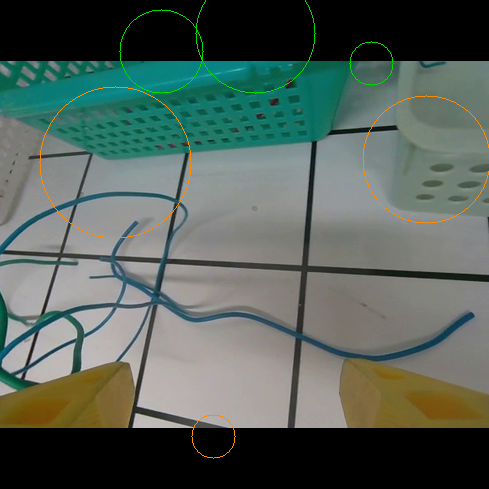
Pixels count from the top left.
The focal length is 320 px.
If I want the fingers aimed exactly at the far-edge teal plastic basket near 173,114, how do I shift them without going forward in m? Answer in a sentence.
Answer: To line the gripper up with the far-edge teal plastic basket near 173,114, it should move 0.036 metres left and 0.065 metres up.
